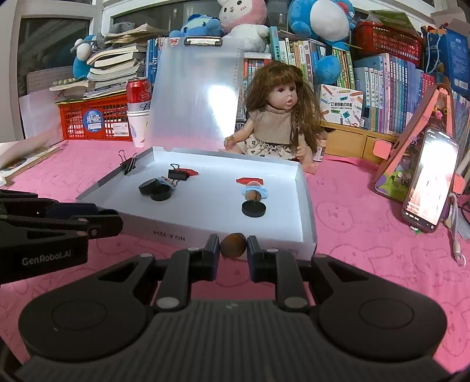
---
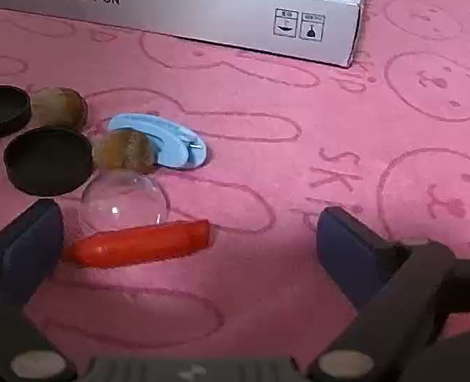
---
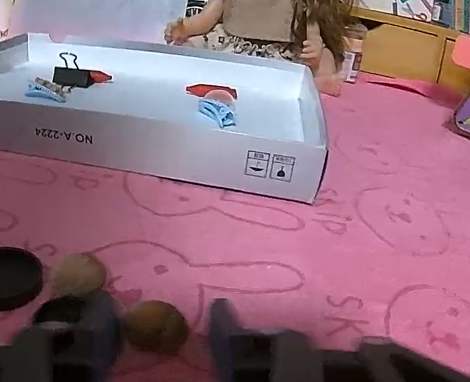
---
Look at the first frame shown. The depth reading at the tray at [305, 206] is 0.283 m.
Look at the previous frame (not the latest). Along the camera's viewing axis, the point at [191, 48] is 0.281 m out.
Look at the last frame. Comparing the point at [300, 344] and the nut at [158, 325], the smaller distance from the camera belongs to the point at [300, 344].
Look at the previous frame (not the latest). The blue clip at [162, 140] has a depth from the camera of 0.191 m.
